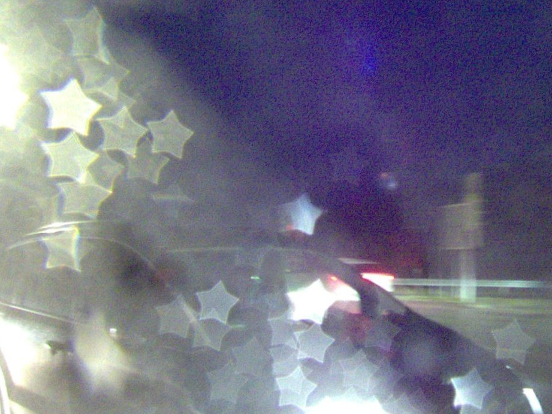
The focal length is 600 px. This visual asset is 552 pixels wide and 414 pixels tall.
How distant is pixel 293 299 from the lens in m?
4.61

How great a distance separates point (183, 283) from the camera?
5.04 metres

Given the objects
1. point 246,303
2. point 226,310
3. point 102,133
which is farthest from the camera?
point 246,303

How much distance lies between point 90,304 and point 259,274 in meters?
1.78

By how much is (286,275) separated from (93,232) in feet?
4.58

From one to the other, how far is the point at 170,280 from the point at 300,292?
123 cm

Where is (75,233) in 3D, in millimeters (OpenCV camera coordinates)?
(-1247, 170, 3942)

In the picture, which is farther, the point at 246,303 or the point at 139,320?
the point at 139,320

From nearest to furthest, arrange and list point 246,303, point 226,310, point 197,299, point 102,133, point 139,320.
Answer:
1. point 102,133
2. point 226,310
3. point 246,303
4. point 197,299
5. point 139,320

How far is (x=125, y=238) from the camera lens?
4199 mm

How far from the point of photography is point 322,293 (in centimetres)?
457

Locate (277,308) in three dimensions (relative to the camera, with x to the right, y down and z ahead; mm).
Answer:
(12, 771, 4609)

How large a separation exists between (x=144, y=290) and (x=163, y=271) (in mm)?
1182

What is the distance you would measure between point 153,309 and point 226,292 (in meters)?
1.64

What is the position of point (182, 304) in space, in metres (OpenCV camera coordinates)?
(-0.77, 0.80, 5.09)

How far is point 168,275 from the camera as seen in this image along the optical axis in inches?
196

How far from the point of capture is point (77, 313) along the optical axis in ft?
15.6

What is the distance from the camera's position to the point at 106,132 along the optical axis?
3026 millimetres

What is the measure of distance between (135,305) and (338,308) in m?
2.44

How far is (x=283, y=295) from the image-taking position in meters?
4.60

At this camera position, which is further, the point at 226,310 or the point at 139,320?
the point at 139,320

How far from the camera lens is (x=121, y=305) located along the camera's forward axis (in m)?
5.90

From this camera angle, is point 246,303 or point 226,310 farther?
point 246,303
